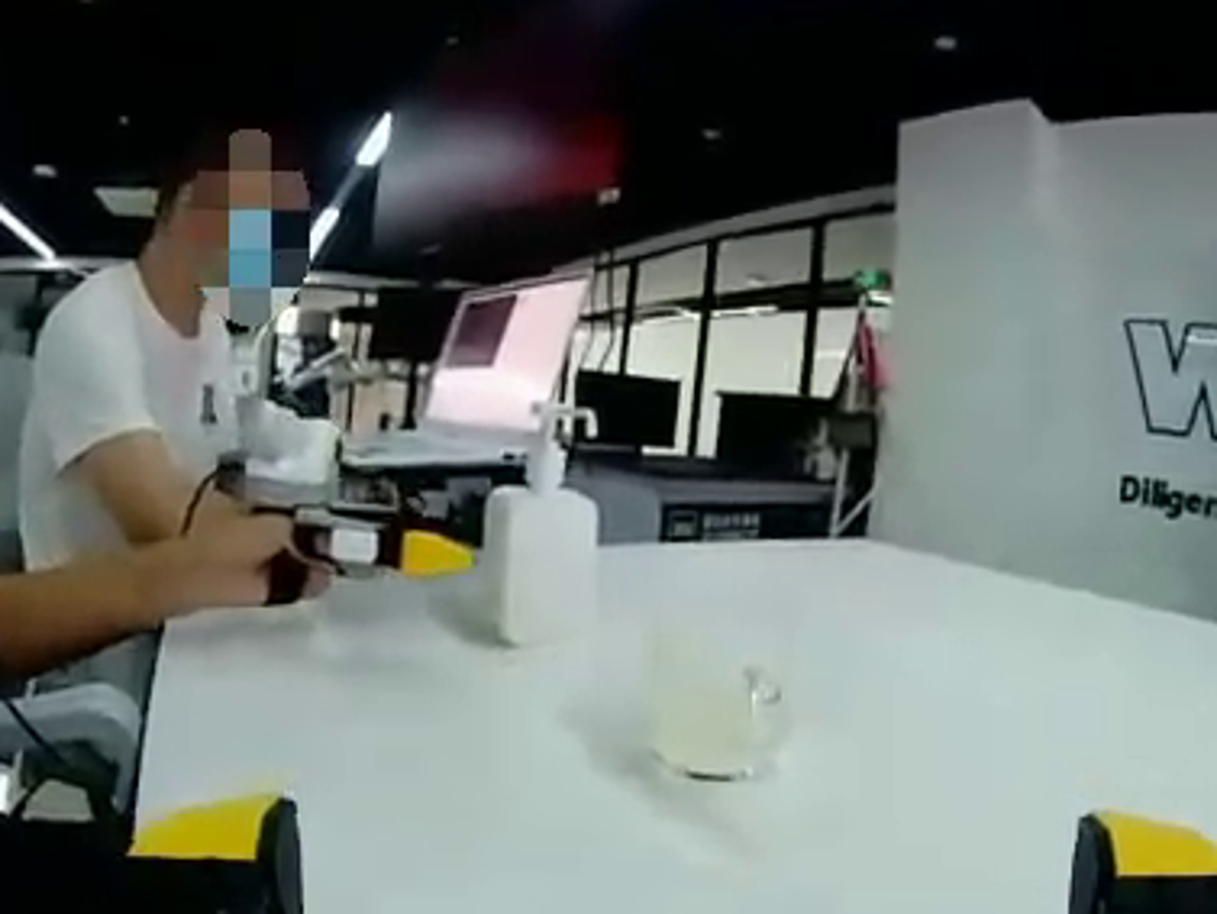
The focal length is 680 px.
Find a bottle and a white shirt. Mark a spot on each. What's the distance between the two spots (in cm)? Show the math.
Bottle: pixel (540, 560), depth ≈ 53.3 cm
White shirt: pixel (117, 373), depth ≈ 57.9 cm
Difference in the image plane ≈ 55.9 cm
Depth difference = 57.9 - 53.3 = 4.6 cm
Total distance = √(difference in the image plane² + depth difference²) = √(55.9² + 4.6²) = 56.1 cm
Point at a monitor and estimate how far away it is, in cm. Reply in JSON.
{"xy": [634, 405], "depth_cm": 328.6}
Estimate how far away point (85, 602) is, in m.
0.360
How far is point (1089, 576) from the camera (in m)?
2.331
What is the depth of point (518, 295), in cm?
91.7
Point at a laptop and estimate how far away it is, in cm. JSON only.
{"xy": [511, 334], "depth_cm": 89.4}
